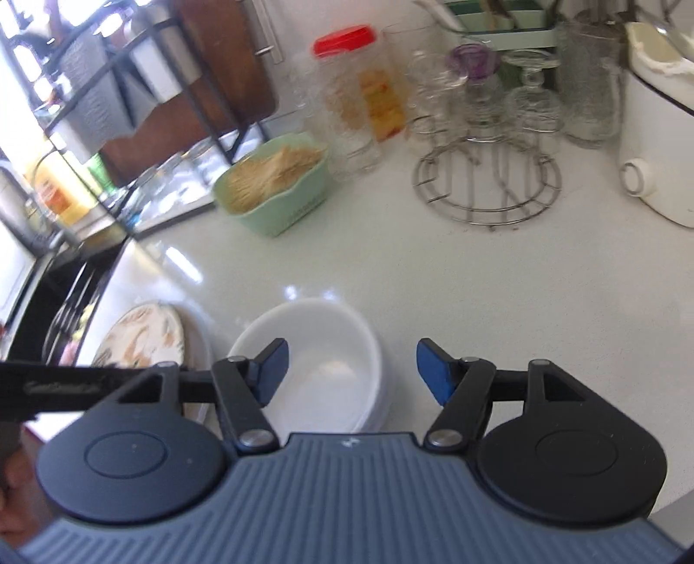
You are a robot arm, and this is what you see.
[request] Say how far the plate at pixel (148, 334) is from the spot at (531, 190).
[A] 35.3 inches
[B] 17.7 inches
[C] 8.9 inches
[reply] B
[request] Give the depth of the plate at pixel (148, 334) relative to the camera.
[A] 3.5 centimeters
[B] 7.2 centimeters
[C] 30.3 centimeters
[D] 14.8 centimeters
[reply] C
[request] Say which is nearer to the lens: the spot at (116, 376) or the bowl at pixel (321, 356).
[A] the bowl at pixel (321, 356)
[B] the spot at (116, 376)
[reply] B
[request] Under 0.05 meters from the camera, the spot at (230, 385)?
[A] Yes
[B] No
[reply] B
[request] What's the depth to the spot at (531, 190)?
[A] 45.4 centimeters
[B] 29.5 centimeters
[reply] B
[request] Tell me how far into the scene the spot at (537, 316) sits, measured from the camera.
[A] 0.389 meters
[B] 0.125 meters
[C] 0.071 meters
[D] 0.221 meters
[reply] D
